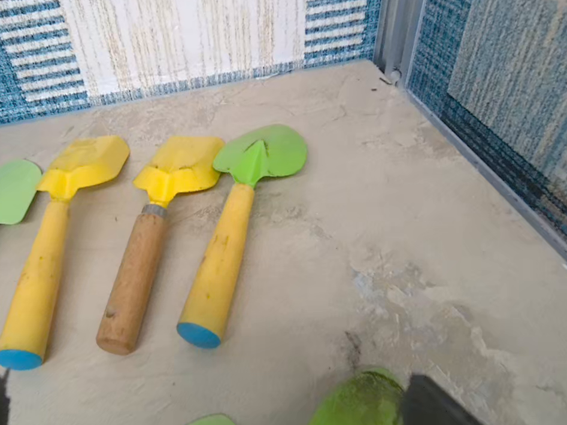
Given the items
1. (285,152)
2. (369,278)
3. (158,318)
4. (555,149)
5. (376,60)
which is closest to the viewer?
(158,318)

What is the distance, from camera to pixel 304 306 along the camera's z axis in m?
0.251

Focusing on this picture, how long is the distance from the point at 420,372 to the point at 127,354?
155 mm

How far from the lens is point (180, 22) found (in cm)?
40.5

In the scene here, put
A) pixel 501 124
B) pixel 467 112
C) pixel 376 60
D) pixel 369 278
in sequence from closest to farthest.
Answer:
pixel 369 278 < pixel 501 124 < pixel 467 112 < pixel 376 60

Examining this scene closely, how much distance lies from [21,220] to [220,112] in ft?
0.657

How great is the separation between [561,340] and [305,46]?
0.345 m

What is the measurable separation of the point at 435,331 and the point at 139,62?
36.6 cm

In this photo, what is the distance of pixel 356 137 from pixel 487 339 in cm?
17.4

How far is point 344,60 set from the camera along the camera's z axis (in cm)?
49.1

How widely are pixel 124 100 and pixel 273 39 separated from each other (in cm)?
18.4

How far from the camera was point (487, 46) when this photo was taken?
14.77 inches

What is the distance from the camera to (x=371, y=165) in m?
0.335

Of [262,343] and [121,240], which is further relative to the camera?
[121,240]

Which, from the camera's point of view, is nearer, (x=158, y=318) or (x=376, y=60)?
(x=158, y=318)

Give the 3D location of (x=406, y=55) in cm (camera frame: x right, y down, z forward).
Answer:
(13.4, -16.7, 47.8)

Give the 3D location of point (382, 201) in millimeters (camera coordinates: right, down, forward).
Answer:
(68, -9, 310)

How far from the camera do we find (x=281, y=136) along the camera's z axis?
1.078ft

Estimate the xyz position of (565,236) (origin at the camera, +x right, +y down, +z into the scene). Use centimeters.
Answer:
(20.3, 1.4, 34.8)

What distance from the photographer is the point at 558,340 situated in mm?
247

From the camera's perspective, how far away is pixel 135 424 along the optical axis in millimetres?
201

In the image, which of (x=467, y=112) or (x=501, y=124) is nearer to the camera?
(x=501, y=124)

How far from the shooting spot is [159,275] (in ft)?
0.851
